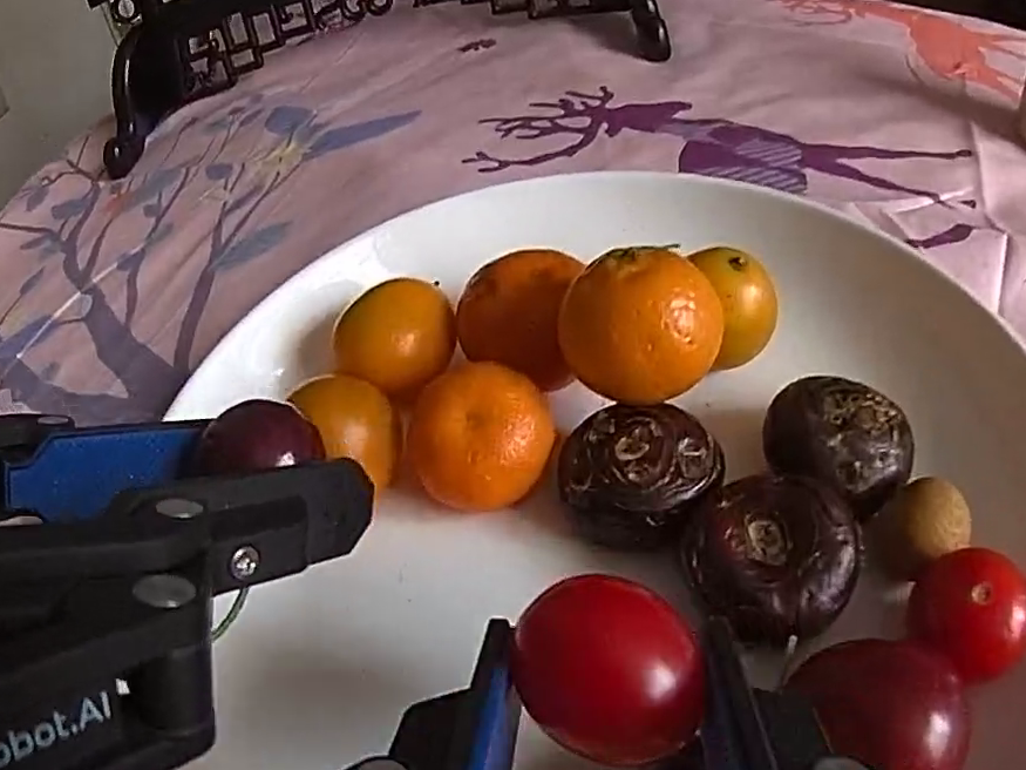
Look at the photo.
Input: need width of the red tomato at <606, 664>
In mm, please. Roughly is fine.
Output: 29
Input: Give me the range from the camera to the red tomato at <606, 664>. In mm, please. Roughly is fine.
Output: 102
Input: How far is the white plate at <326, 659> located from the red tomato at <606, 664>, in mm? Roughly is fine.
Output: 98
